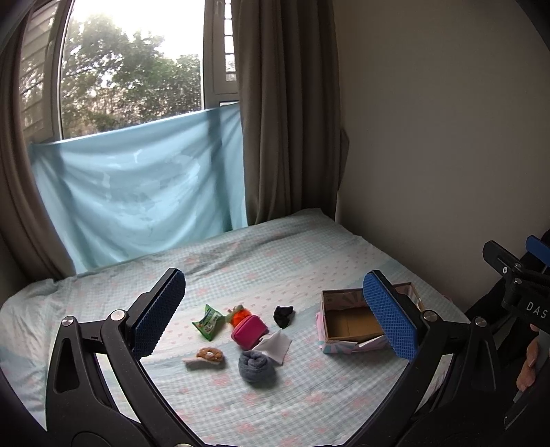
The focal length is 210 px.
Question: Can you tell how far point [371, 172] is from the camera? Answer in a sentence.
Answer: Looking through the camera, point [371, 172] is about 1.002 m away.

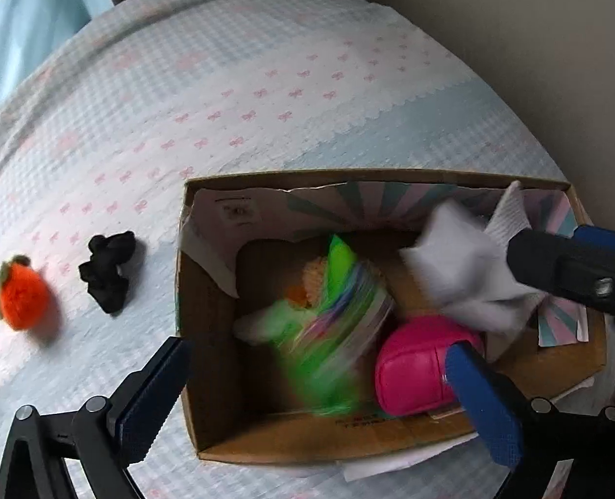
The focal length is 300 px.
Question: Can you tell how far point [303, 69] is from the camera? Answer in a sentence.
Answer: Looking through the camera, point [303, 69] is about 0.334 m away.

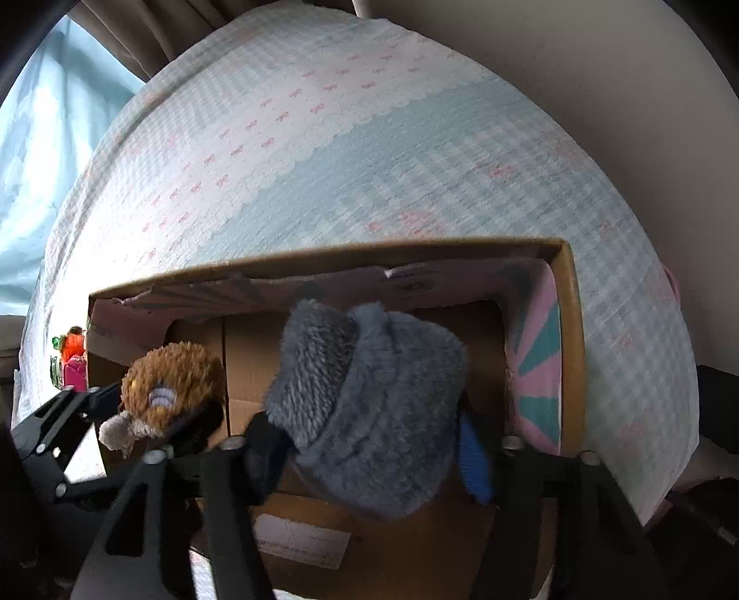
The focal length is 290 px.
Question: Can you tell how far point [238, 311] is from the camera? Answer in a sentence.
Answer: Looking through the camera, point [238, 311] is about 0.195 m away.

